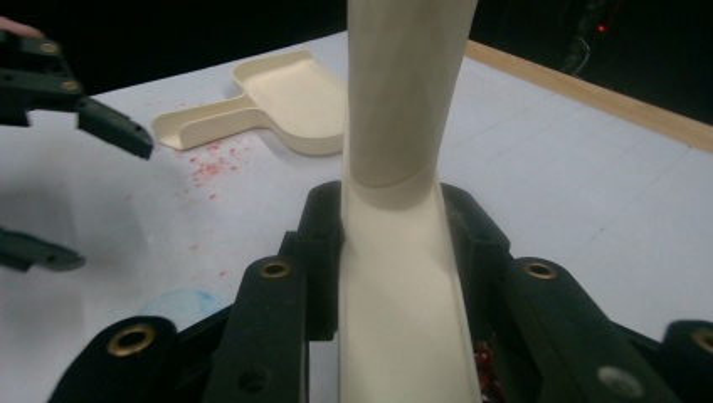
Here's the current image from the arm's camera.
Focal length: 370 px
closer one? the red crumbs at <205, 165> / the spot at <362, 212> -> the spot at <362, 212>
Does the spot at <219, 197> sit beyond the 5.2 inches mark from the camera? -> yes
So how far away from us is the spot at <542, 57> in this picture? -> 60.6 inches
